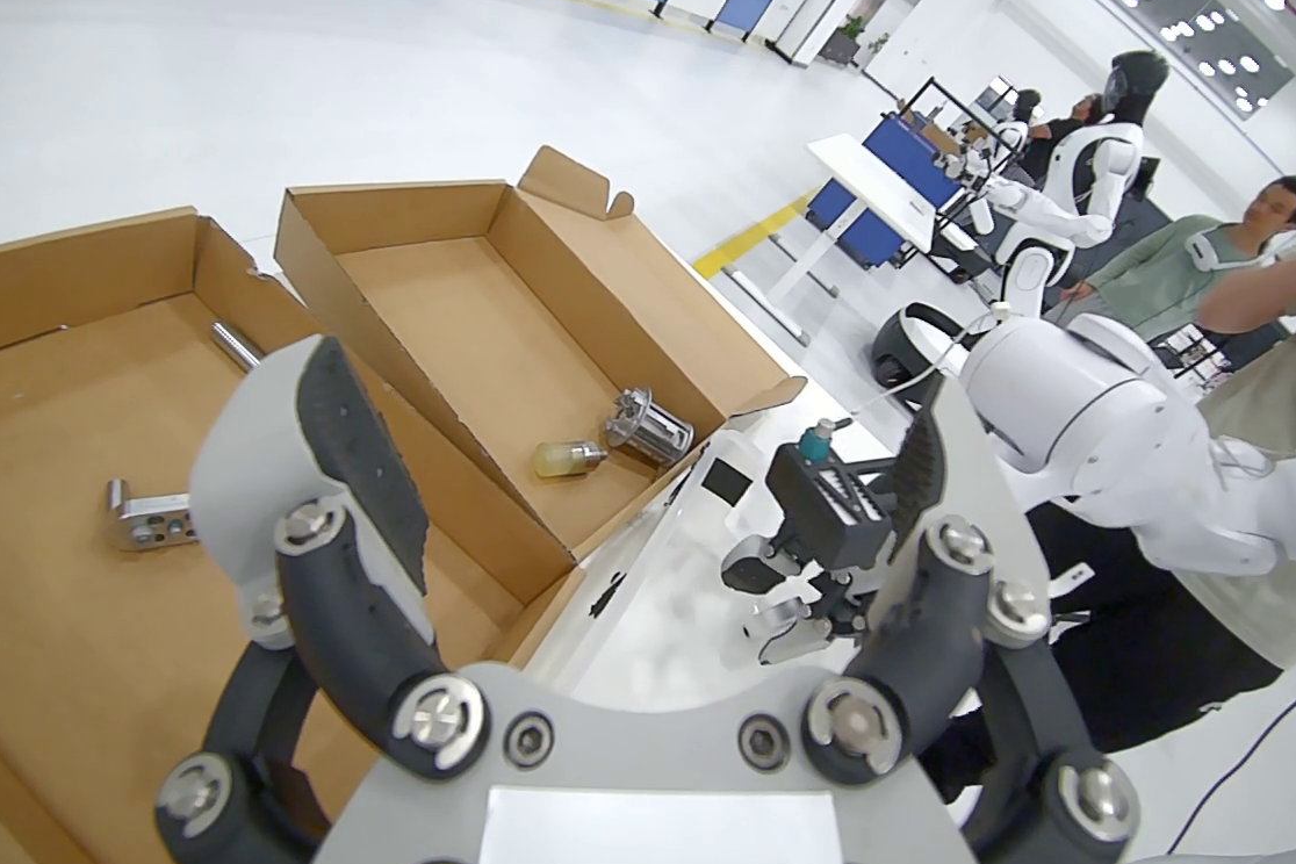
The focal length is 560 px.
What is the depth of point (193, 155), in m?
1.266
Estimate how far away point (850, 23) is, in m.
6.783
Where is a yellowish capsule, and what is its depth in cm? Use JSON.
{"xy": [566, 461], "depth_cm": 40.9}
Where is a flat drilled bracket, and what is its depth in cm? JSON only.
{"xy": [146, 520], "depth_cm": 24.7}
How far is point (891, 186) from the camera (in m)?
2.355
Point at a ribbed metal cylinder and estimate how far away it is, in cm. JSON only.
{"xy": [648, 427], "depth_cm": 45.2}
